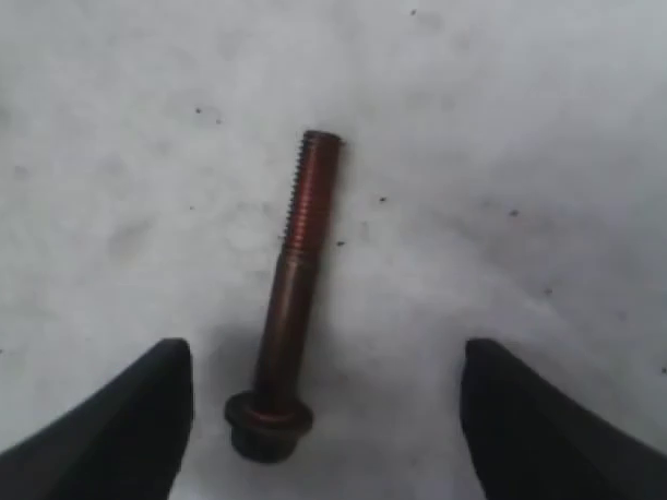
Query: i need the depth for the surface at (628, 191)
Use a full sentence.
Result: In camera coordinates, the surface at (628, 191) has a depth of 118mm.
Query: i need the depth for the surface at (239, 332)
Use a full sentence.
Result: In camera coordinates, the surface at (239, 332) has a depth of 131mm.
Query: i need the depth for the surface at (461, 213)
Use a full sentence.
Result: In camera coordinates, the surface at (461, 213) has a depth of 122mm.
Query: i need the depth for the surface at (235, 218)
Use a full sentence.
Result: In camera coordinates, the surface at (235, 218) has a depth of 127mm.
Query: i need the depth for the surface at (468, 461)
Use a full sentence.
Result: In camera coordinates, the surface at (468, 461) has a depth of 131mm.
